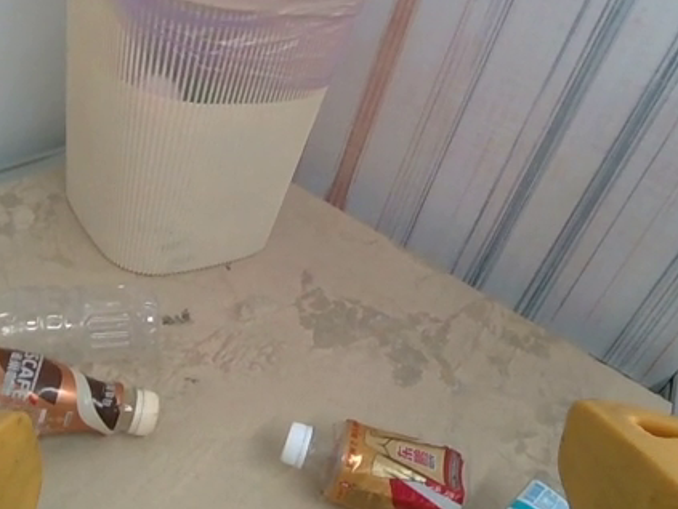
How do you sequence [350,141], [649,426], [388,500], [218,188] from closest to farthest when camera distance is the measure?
[649,426]
[388,500]
[218,188]
[350,141]

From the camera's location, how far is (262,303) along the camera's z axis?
2.086ft

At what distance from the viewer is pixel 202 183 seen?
0.559 metres

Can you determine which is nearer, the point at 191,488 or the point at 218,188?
the point at 191,488

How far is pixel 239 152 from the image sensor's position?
557mm

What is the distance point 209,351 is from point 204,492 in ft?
0.451

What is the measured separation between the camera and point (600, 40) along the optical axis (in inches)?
26.64

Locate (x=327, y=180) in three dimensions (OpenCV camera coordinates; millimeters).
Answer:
(-17, -110, 911)

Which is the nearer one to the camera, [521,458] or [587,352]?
[521,458]

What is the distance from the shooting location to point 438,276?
0.776 meters

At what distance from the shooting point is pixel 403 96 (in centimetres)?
80.5

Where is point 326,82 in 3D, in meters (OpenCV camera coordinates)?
(-0.013, -0.165, 0.589)

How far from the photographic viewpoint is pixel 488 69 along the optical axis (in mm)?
743

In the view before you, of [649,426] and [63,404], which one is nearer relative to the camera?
[649,426]

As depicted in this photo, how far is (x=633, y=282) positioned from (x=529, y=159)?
186mm

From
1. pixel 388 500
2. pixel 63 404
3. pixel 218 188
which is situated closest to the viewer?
pixel 63 404

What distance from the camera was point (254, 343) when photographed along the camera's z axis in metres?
0.587

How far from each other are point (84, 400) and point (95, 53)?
0.279 metres

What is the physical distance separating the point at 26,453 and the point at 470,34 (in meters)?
0.736

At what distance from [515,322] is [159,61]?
0.497m

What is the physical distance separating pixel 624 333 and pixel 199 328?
51.4cm

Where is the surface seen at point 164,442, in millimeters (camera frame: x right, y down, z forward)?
(-133, 142, 474)

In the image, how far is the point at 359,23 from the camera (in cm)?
79.5
